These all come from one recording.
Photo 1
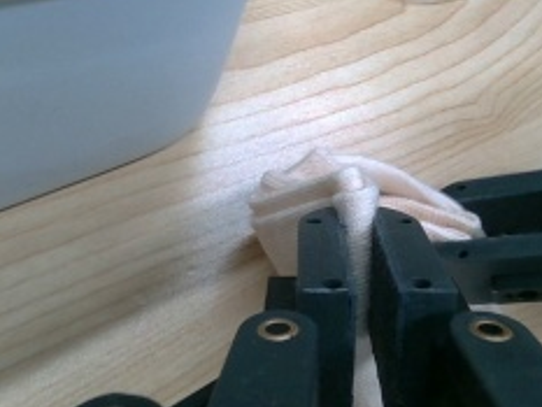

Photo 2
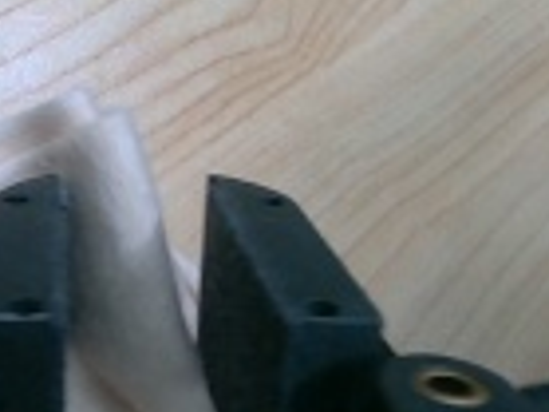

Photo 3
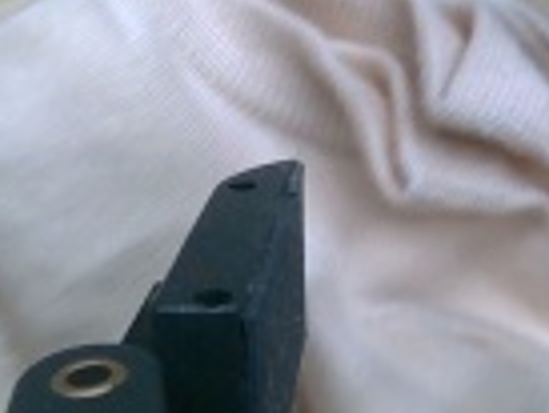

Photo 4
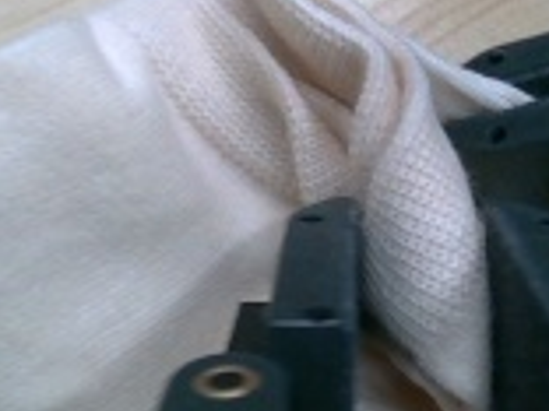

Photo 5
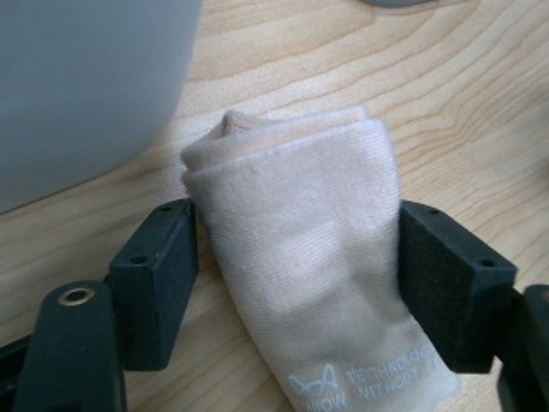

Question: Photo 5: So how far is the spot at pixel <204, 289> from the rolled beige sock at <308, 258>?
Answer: 0.042 meters

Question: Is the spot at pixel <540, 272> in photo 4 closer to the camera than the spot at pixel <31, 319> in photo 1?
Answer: yes

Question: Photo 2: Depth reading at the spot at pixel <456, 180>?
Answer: 0.196 meters

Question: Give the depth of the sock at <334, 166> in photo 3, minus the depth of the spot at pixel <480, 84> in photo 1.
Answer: -0.097 meters

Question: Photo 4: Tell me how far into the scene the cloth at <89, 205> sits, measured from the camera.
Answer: 0.088 meters

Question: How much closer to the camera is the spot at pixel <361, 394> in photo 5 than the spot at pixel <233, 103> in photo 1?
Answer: 0.096 meters

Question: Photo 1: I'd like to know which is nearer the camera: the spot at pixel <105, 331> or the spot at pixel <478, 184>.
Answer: the spot at pixel <105, 331>

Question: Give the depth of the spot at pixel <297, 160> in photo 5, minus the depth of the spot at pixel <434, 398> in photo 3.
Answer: -0.035 meters

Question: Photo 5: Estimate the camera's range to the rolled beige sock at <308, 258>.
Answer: 0.080 meters

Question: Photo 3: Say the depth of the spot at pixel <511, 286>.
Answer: 0.118 meters

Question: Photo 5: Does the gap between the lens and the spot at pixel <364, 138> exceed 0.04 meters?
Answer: yes

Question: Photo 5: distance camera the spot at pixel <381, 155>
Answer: 0.083 meters

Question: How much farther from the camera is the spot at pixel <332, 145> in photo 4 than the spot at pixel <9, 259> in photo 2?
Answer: 0.024 meters

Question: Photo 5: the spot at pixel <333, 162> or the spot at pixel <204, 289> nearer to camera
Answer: the spot at pixel <333, 162>

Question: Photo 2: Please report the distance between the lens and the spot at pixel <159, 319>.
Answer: 0.097 meters

